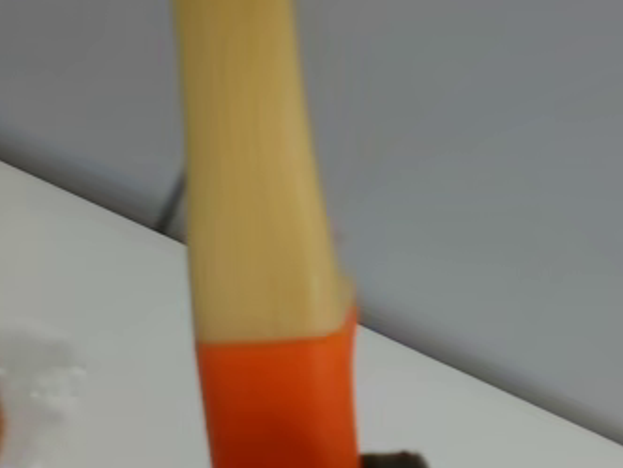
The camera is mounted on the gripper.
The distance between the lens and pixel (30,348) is 48.0 centimetres.
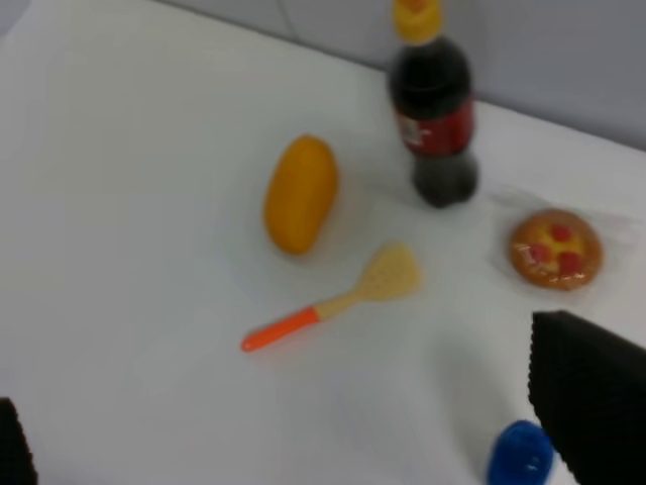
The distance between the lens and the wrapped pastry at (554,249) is 50.1 centimetres.
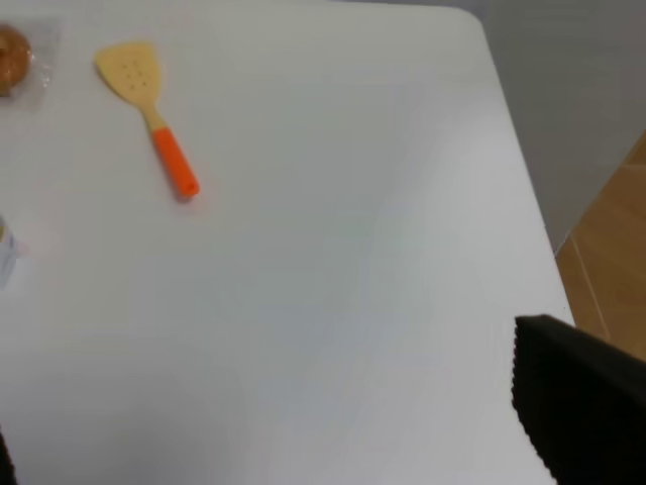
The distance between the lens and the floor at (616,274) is 131.2 centimetres.
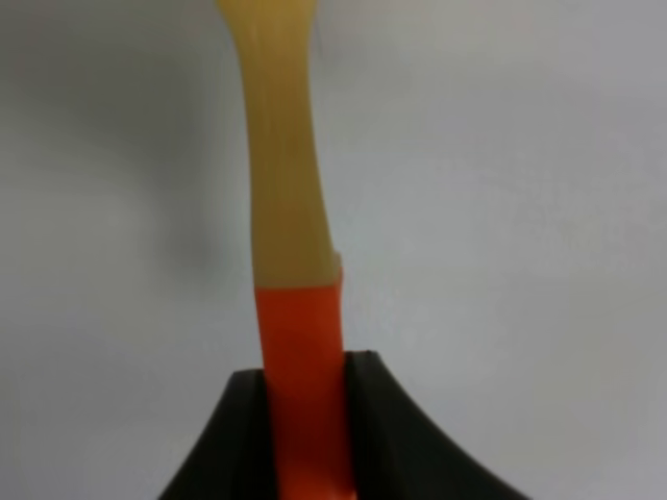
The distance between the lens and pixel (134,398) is 17.5 centimetres.
